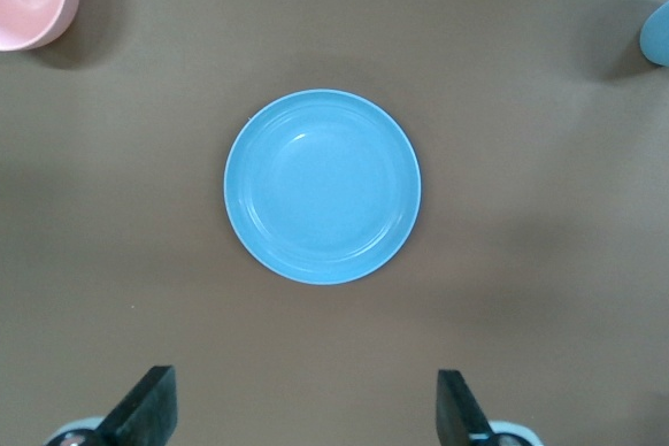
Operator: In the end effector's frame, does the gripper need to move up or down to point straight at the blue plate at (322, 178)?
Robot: up
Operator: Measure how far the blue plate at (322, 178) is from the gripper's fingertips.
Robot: 0.322 m
